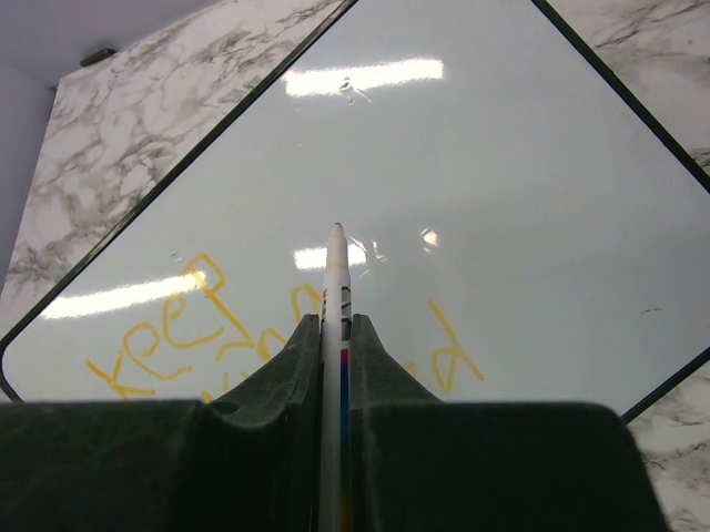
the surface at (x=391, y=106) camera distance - 24.7 cm
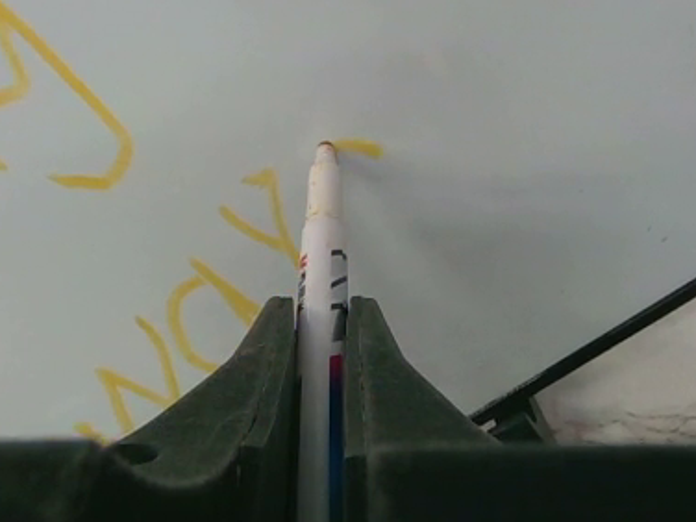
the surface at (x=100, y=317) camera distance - 21.1 cm
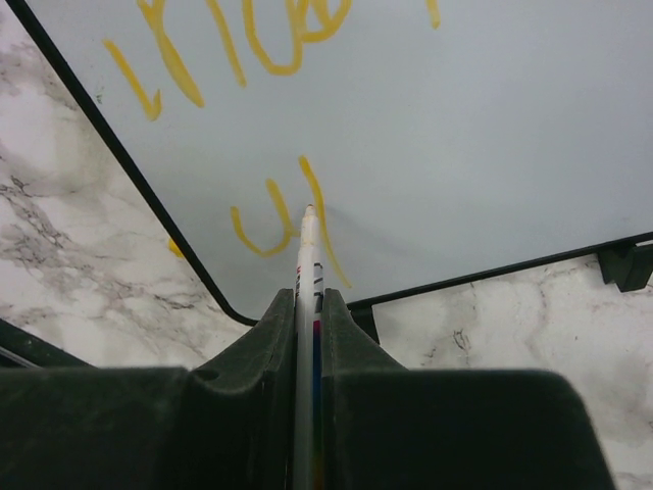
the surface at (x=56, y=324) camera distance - 29.5 cm
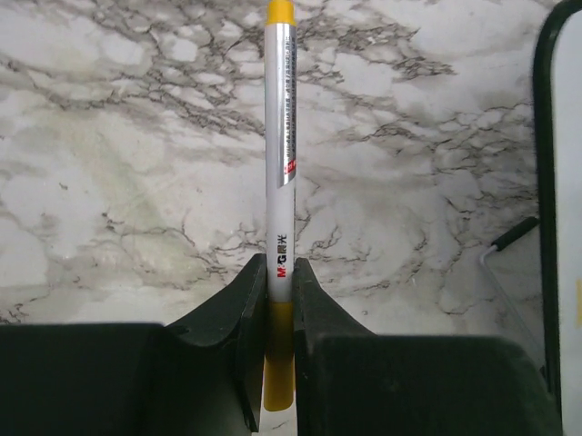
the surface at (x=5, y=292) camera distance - 22.0 cm
